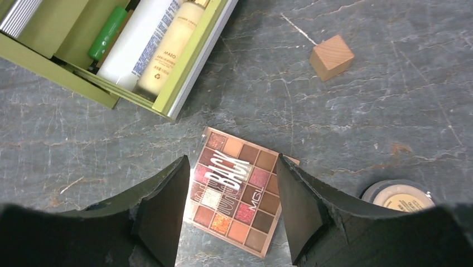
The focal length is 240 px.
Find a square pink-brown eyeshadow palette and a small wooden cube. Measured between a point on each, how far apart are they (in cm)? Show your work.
Square pink-brown eyeshadow palette: pixel (233, 204), depth ≈ 24.6 cm
Small wooden cube: pixel (332, 55), depth ≈ 24.0 cm
Offset in the image plane ≈ 18.0 cm
Depth offset = 24.6 - 24.0 = 0.6 cm
Distance = sqrt(offset in the image plane^2 + depth offset^2) = sqrt(18.0^2 + 0.6^2) = 18.0 cm
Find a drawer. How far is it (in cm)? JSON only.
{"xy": [79, 40], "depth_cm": 25.9}
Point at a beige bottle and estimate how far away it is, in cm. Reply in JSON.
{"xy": [162, 63], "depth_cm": 23.8}
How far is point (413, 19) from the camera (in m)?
0.266
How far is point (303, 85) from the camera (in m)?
0.269
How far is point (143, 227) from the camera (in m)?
0.074
